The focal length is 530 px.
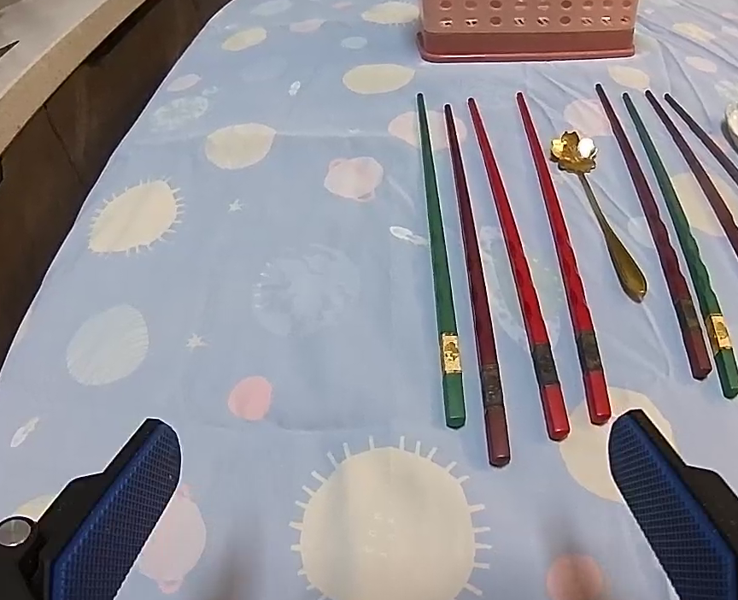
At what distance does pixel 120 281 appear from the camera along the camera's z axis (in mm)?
268

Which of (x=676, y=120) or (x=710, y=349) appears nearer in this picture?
(x=710, y=349)

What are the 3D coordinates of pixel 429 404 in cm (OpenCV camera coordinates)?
(2.3, 4.1, 20.0)

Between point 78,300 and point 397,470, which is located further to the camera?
point 78,300

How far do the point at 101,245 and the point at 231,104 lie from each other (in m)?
0.154

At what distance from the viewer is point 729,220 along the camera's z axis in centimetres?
23.7

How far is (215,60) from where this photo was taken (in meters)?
0.438

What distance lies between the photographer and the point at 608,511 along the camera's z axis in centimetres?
16.1

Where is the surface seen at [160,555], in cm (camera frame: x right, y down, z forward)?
(-7.8, 9.6, 17.0)

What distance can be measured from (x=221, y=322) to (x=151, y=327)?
0.126ft

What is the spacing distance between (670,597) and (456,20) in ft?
1.271

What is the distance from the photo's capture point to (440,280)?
0.781 feet

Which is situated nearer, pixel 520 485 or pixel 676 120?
pixel 520 485

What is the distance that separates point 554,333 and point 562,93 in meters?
0.204

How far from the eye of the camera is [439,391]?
204mm

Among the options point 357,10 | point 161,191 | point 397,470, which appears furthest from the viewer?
point 357,10

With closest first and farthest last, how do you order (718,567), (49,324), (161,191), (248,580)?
(718,567)
(248,580)
(49,324)
(161,191)

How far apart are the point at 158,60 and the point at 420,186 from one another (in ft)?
2.019

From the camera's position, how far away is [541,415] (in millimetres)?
190

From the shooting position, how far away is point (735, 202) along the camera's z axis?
0.248 m

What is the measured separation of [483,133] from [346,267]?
0.423ft

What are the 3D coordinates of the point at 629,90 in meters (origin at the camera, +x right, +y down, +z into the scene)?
(0.192, -0.153, 0.332)

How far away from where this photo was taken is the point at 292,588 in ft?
0.522
